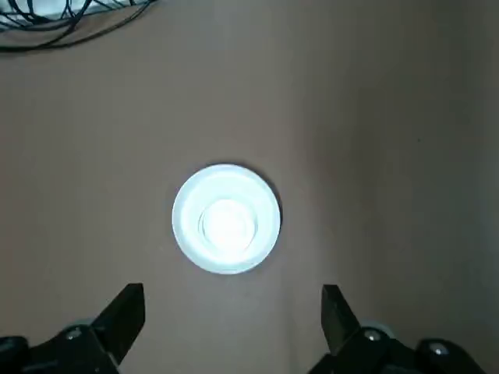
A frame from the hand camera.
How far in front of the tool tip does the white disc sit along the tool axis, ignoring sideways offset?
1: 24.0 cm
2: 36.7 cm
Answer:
2
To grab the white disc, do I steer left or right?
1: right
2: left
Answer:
2
